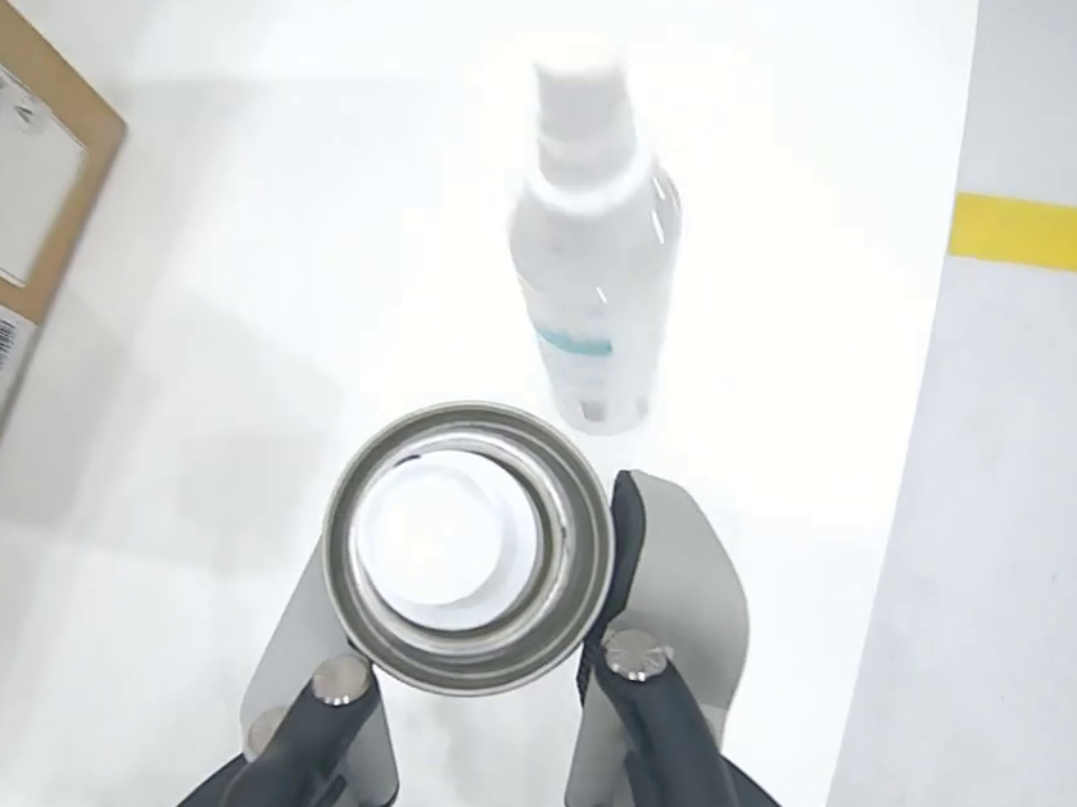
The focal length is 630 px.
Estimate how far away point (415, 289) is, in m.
0.248
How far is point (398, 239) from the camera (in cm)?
25.4
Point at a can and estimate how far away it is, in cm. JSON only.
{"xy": [467, 551], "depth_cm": 8.0}
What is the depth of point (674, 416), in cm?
21.8
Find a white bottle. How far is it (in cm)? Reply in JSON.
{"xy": [597, 268], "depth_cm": 12.8}
